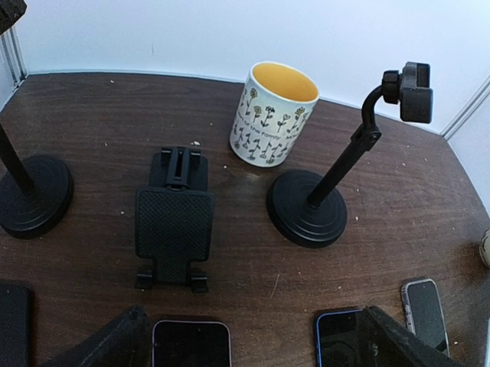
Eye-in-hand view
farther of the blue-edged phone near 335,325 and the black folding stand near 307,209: The black folding stand.
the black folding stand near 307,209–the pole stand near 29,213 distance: 0.328 meters.
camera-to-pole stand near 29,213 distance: 0.209 meters.
